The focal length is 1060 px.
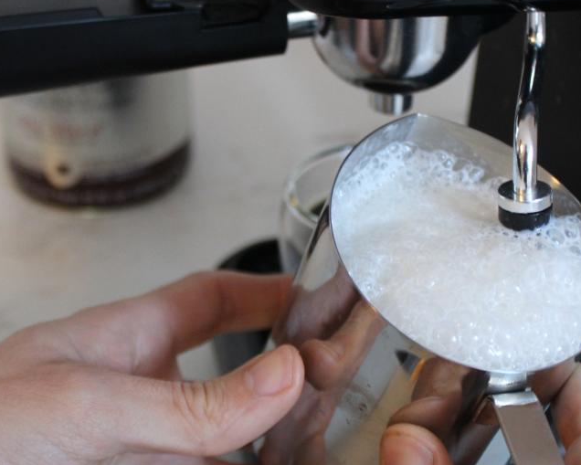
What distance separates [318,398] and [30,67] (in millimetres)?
153

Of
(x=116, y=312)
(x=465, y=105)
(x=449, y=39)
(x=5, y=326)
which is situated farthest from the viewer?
(x=465, y=105)

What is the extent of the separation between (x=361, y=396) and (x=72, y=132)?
0.89ft

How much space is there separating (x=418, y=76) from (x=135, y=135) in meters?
0.22

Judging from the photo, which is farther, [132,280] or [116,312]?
[132,280]

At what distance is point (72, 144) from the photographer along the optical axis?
56cm

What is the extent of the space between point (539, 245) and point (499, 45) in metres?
0.18

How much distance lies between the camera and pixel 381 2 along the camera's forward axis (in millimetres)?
294

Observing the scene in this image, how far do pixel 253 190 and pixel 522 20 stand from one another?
23 centimetres

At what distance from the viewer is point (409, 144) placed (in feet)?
1.17

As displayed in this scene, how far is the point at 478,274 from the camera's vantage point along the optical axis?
31 centimetres

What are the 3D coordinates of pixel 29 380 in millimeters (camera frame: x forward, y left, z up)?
(371, 91, -52)

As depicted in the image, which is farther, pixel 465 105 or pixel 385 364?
pixel 465 105

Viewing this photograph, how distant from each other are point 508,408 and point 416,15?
0.39ft

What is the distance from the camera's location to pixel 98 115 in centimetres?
55

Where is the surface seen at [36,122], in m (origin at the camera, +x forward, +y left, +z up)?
(0.55, 0.13, 0.06)

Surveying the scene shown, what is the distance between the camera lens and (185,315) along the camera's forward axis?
18.7 inches

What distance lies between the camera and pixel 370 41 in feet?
1.22

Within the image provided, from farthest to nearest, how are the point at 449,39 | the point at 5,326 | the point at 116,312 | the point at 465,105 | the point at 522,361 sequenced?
the point at 465,105
the point at 5,326
the point at 116,312
the point at 449,39
the point at 522,361

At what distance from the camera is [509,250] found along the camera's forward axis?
318 millimetres

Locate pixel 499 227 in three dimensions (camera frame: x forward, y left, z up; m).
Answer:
(0.33, -0.06, 0.00)

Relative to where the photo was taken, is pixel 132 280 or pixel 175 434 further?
pixel 132 280

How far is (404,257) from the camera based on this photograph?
0.32 metres
